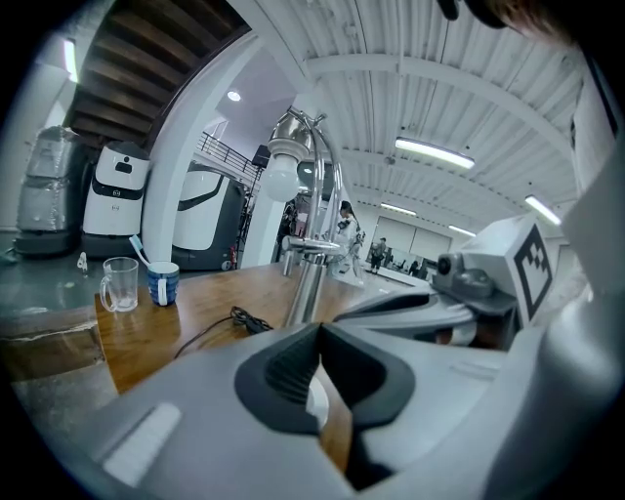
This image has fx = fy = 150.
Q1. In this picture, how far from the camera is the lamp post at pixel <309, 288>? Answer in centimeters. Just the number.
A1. 11.8

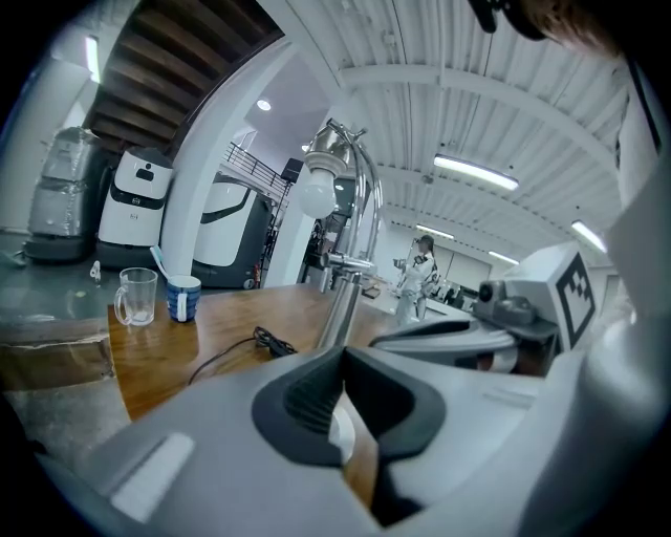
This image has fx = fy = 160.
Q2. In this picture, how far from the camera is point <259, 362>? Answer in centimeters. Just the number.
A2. 25.3

